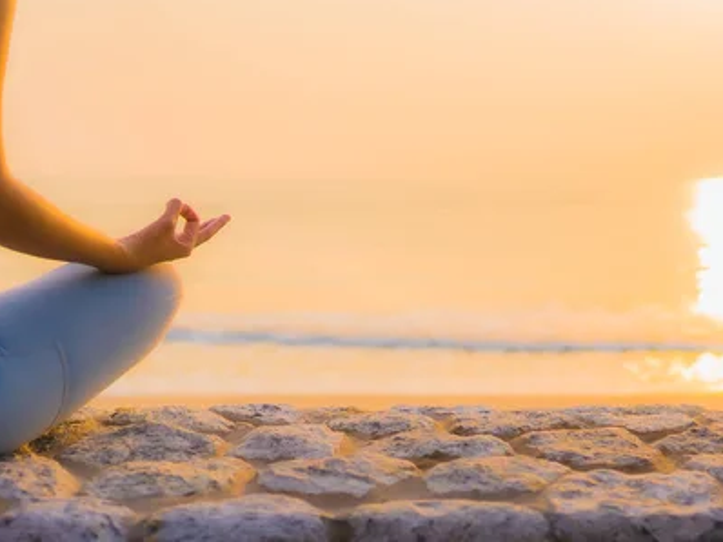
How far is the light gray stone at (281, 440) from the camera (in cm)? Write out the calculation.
Opposite edges: (234, 447), (346, 439)
True span ≈ 29.6 cm
Apparent span = √((346 - 234)² + (447 - 439)²) = 112 px
Focal length ≈ 1120 px
Distance = focal length × true span / apparent span = 1120 × 29.6 / 112 = 296.0 cm
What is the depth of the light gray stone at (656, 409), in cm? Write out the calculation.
Opposite edges: (619, 407), (703, 411)
True span ≈ 26.3 cm
Apparent span = √((703 - 619)² + (411 - 407)²) = 84 px
Distance = focal length × true span / apparent span = 1120 × 26.3 / 84 = 350.7 cm
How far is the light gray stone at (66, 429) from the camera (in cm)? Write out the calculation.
Opposite edges: (31, 453), (102, 409)
True span ≈ 22.2 cm
Apparent span = √((102 - 31)² + (453 - 409)²) = 84 px
Distance = focal length × true span / apparent span = 1120 × 22.2 / 84 = 296.0 cm
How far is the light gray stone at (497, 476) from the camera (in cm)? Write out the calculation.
Opposite edges: (423, 477), (568, 472)
True span ≈ 33.5 cm
Apparent span = √((568 - 423)² + (477 - 472)²) = 145 px
Distance = focal length × true span / apparent span = 1120 × 33.5 / 145 = 258.8 cm
